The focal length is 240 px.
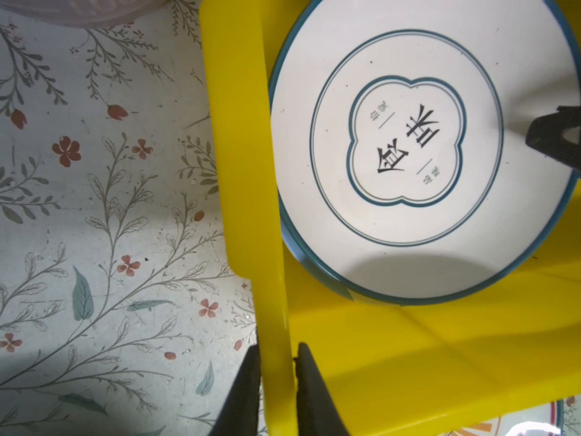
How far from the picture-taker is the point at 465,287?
0.167 meters

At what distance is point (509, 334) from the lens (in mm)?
147

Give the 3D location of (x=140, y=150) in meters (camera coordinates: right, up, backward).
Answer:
(-0.102, 0.042, -0.160)

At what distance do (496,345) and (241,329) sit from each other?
6.21 inches

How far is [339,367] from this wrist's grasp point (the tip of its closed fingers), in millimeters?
56

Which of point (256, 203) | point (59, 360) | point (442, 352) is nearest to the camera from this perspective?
point (256, 203)

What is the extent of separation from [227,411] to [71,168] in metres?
0.173

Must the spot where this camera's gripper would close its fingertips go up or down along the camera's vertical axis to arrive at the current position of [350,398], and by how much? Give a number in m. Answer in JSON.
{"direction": "down", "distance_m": 0.027}

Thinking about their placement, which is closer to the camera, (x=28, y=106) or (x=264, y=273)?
(x=264, y=273)

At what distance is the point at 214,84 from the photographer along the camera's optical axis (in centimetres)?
8.0

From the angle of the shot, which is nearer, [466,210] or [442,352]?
[442,352]

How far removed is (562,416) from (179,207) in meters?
0.400

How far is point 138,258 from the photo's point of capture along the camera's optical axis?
0.542 feet

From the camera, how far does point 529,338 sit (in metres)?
0.145

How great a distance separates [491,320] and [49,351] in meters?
0.292

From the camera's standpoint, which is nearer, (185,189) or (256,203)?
(256,203)

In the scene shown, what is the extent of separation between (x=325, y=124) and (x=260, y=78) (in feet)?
0.277

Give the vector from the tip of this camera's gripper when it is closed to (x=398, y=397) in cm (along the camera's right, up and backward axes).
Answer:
(5.5, -2.5, -2.0)

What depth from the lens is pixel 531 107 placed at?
16.8 cm

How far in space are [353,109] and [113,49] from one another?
159 millimetres

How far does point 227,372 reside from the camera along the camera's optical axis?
18.6 centimetres

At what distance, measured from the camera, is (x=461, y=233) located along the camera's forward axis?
18.0 cm

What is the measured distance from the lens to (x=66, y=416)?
16.3 centimetres

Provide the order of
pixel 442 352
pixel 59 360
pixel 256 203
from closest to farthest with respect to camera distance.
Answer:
pixel 256 203 < pixel 442 352 < pixel 59 360

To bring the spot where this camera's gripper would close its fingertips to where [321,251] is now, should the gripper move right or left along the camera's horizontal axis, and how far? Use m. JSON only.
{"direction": "right", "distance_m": 0.025}

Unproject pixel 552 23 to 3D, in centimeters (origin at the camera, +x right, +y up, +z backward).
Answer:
(15.2, 10.6, -15.2)

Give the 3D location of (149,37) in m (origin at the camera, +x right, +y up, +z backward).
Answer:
(-0.093, 0.111, -0.155)
